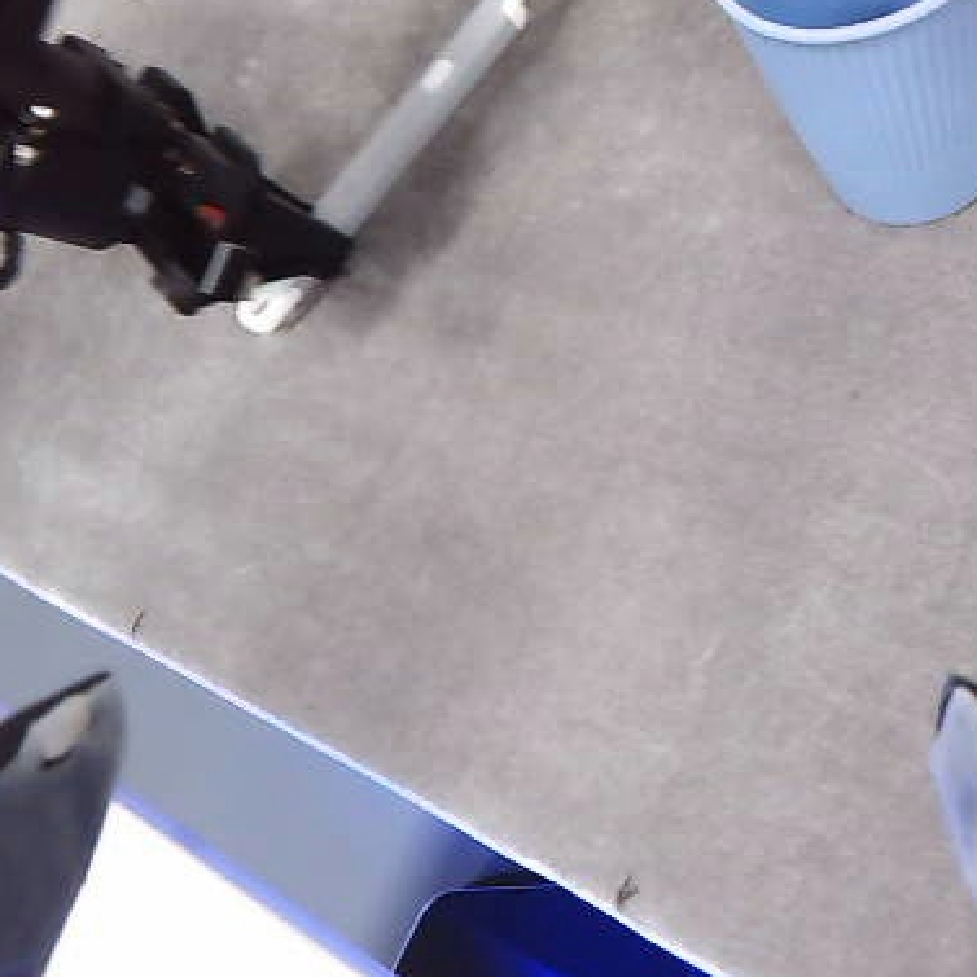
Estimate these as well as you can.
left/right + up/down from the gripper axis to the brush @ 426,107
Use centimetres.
Move the gripper 4.3 centimetres left and 4.2 centimetres up.
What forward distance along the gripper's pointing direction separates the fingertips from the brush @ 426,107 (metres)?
About 0.372 metres.
